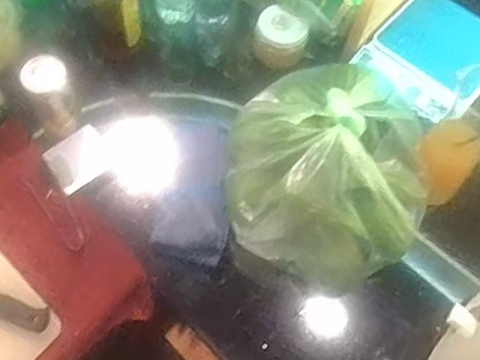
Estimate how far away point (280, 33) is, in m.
0.806
